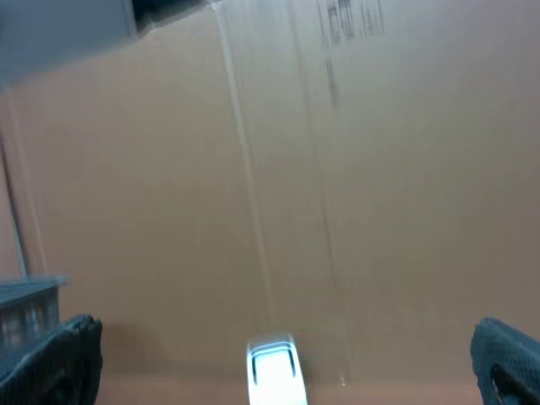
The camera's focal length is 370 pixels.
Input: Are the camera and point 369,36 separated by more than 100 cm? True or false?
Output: false
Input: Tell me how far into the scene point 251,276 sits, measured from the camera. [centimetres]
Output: Roughly 73.6 cm.
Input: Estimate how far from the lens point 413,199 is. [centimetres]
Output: 59.3 cm.
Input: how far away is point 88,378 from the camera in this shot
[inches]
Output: Around 3.6 in.
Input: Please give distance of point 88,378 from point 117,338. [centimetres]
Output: Just about 92.5 cm.
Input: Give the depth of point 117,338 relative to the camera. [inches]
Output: 35.9 in.
